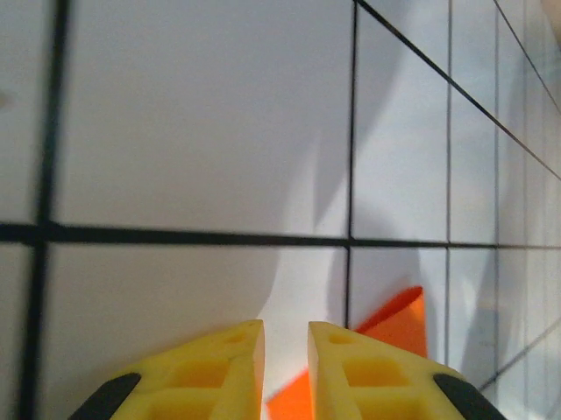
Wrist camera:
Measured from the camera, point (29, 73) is six centimetres away.
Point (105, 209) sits seven centimetres from the camera.
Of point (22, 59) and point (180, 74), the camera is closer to point (22, 59).
